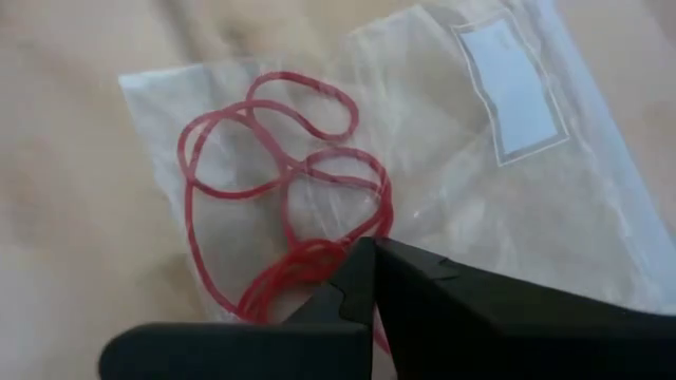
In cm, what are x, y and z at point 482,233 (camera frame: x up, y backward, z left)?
(-1.4, -11.5, -4.8)

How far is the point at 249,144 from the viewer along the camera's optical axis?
0.11 metres

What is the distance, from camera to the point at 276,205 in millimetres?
109

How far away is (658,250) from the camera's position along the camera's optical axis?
12.4 centimetres

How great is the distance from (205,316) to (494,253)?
0.310ft

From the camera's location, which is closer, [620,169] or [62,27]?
[62,27]

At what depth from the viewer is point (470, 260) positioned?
0.11m

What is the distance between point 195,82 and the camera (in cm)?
10.9

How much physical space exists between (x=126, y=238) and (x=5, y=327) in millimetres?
38

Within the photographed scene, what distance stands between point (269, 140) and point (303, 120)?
13 millimetres

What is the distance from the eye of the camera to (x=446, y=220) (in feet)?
0.38

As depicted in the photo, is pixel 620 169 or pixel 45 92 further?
pixel 620 169

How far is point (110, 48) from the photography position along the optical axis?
0.10 meters

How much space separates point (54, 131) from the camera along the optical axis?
0.330 feet

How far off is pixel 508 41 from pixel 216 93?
107 mm

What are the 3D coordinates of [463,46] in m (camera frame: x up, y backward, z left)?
(0.053, -0.123, -0.045)

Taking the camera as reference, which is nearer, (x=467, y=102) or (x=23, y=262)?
(x=23, y=262)

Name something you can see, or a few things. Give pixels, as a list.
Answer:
- red bands (307,265)
